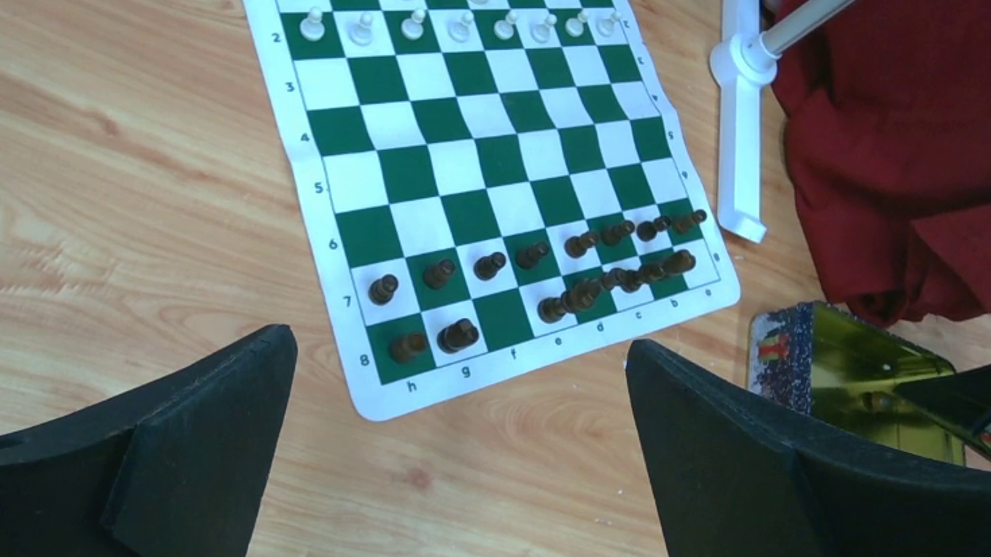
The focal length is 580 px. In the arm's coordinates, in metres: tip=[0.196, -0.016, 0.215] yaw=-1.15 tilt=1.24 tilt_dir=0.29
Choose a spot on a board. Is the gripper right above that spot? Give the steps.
Board: pixel (480, 146)
Going straight down, the gripper lands at: (327, 416)
Offset right in the picture ≈ 0.090 m
Offset up in the picture ≈ 0.195 m
Picture right, in the arm's axes = (cos(yaw), sin(yaw)) = (cos(-1.15), sin(-1.15)) = (0.408, -0.913)
Picture up, in the arm's axes = (-sin(yaw), cos(yaw)) = (0.913, 0.408)
Move = offset right × picture right + offset up × picture up = 0.090 × (0.408, -0.913) + 0.195 × (0.913, 0.408) = (0.215, -0.003) m
Target = tip + move = (0.196, -0.016) + (0.215, -0.003) = (0.411, -0.019) m
Length of the move = √(0.215² + (-0.003)²) = 0.215 m
Lined up (within 0.02 m)? 0.215 ≥ 0.02, so no
